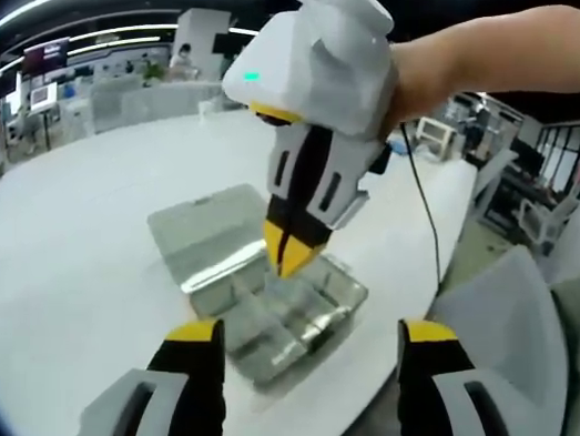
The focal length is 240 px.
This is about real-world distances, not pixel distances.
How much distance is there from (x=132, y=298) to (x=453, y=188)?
99.5cm

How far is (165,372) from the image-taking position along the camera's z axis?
0.061 m

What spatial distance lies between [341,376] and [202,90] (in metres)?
1.303

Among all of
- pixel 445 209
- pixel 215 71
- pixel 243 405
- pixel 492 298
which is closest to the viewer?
pixel 243 405

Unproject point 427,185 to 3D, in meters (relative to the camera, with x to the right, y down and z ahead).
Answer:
(0.465, -0.112, 0.699)

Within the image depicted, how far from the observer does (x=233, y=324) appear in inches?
9.47

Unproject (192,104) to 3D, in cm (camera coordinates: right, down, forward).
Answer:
(-51.0, -57.9, 104.1)

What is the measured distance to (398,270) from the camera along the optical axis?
0.349 meters

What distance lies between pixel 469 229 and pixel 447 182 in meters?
1.954

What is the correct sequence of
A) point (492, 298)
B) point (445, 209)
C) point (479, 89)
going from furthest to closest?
point (445, 209)
point (492, 298)
point (479, 89)

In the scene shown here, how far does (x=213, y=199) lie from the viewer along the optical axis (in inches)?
12.50

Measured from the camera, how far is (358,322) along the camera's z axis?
264 millimetres

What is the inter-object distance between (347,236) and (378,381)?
253mm

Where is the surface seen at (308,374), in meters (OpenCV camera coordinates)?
(0.017, 0.161, 0.204)

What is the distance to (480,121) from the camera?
3145 mm

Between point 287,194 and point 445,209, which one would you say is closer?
point 287,194

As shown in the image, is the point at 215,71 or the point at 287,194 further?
the point at 215,71

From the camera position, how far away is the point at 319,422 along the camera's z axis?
0.524ft

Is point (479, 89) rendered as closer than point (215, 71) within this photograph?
Yes

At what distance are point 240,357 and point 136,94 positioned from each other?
3.775 ft

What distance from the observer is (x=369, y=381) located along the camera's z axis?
199 mm

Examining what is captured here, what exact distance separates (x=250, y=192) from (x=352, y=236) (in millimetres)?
193

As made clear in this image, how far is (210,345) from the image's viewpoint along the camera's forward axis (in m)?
0.079
